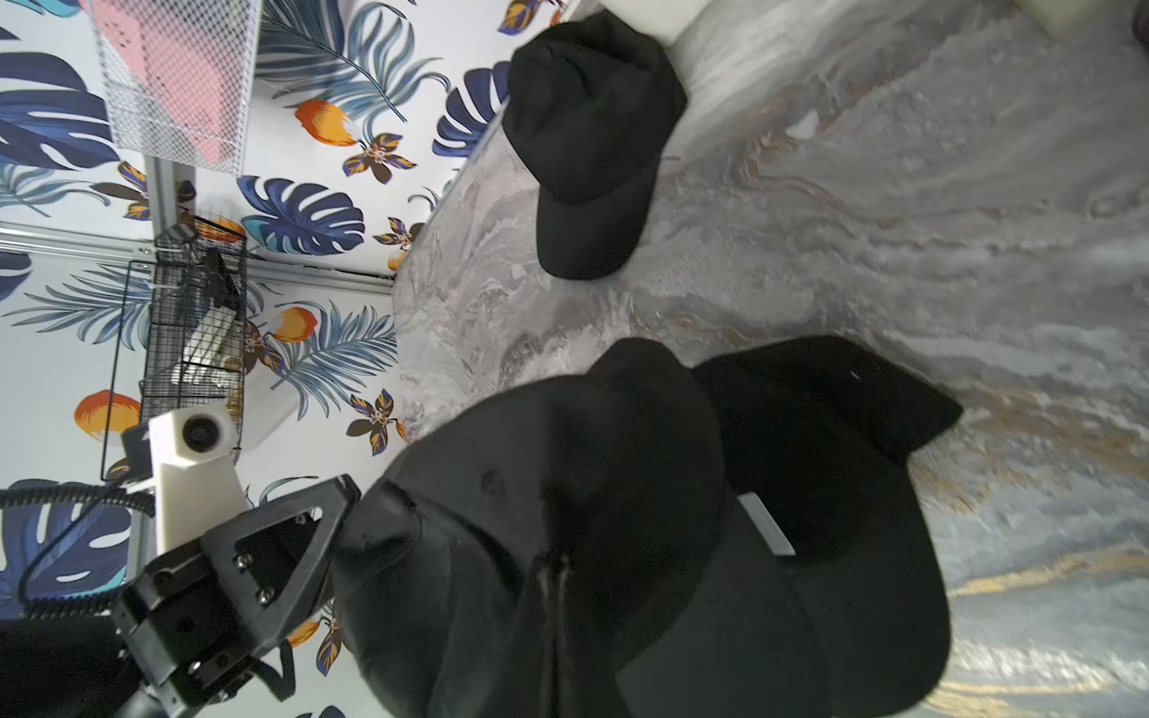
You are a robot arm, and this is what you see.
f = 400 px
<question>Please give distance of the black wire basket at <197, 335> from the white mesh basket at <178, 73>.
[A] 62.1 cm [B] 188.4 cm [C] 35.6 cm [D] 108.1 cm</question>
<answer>C</answer>
